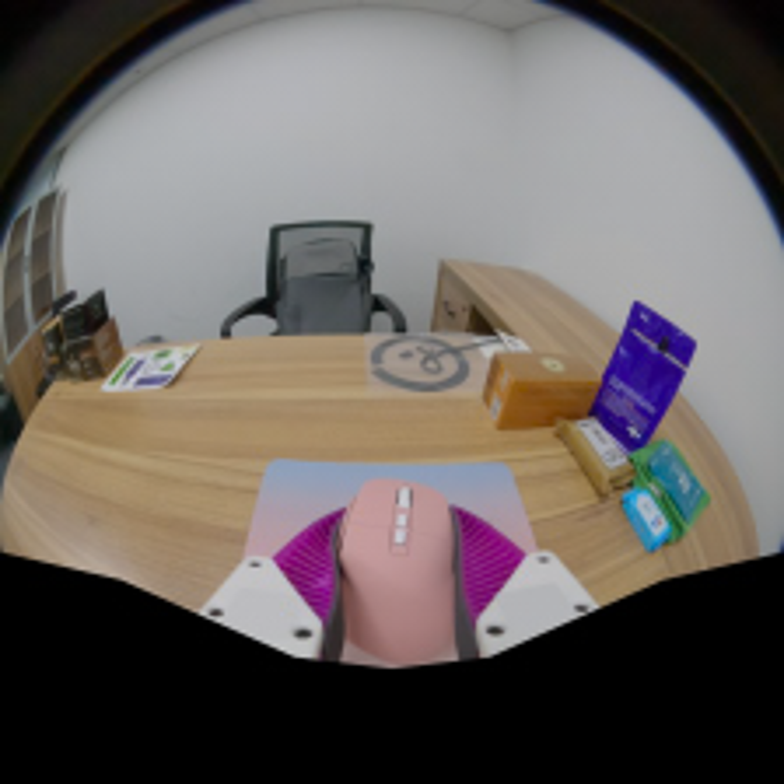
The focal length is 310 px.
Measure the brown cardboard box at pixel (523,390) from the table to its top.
About 76 mm
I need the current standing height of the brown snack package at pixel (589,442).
About 30 mm
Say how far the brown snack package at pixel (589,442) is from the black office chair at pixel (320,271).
About 1018 mm
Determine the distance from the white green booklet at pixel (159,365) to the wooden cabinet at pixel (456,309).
About 938 mm
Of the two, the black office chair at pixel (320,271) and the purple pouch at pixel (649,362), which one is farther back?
The black office chair
